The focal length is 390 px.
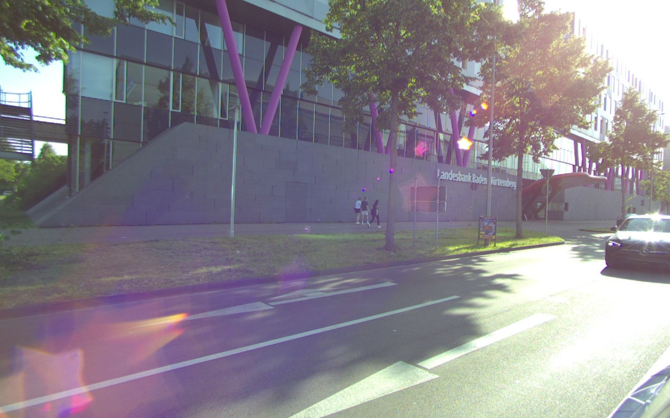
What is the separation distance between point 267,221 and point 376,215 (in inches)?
251

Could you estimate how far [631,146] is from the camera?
1226 inches

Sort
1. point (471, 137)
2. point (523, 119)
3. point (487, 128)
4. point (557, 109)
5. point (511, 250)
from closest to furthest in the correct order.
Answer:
point (511, 250)
point (557, 109)
point (523, 119)
point (487, 128)
point (471, 137)

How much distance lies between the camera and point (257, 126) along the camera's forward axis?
77.9 ft

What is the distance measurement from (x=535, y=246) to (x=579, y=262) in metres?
4.88

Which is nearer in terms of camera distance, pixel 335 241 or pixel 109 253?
pixel 109 253

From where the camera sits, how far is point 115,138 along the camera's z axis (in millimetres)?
19173

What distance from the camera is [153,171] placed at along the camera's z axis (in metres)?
18.0

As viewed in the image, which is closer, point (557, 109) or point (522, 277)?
point (522, 277)

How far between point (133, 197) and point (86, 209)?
1896 millimetres

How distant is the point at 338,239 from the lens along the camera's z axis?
601 inches

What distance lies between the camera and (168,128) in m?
20.0

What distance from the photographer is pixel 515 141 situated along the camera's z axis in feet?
62.4

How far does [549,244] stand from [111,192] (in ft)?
63.6

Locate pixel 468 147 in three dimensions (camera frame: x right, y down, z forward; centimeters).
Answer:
(1255, -554, 3630)

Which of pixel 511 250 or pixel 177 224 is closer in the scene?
pixel 511 250

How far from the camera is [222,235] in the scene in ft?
49.5

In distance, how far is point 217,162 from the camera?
20.0m

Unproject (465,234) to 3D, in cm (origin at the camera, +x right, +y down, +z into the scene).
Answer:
(658, 125, 1949)

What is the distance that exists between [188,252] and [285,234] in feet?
18.4

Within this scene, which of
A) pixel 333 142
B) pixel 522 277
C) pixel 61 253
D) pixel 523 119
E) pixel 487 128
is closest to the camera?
pixel 522 277

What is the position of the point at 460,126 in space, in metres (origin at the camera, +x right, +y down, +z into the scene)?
(12.08, -7.60, 37.01)

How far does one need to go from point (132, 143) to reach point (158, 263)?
1513 cm
